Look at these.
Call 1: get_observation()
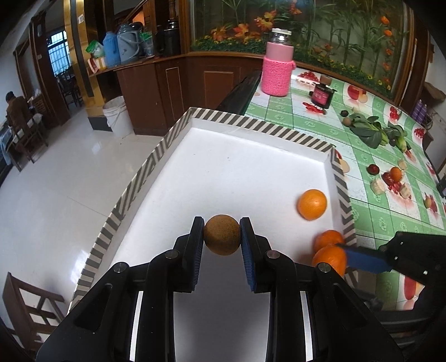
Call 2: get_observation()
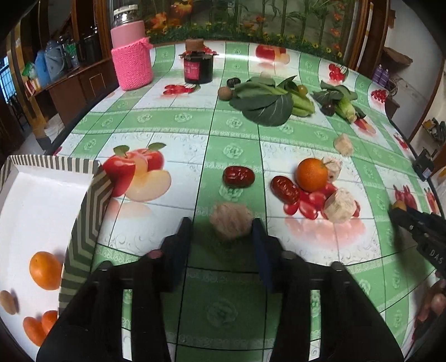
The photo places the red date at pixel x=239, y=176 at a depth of 5.5 inches.
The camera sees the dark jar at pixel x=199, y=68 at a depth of 10.3 inches.
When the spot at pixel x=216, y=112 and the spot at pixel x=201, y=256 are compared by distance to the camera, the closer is the spot at pixel x=201, y=256.
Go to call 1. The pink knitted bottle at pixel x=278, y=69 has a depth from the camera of 13.2 inches.
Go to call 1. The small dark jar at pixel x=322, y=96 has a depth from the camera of 13.9 inches.
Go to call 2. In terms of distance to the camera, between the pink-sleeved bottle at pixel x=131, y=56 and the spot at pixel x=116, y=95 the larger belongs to the spot at pixel x=116, y=95.
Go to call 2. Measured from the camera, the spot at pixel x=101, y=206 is 4.7 inches away.
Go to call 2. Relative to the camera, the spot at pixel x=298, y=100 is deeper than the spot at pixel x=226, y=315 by 5.0 inches.
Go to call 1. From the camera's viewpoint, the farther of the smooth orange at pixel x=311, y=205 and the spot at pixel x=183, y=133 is the spot at pixel x=183, y=133.
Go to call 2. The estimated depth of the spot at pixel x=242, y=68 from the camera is 13.8 inches.
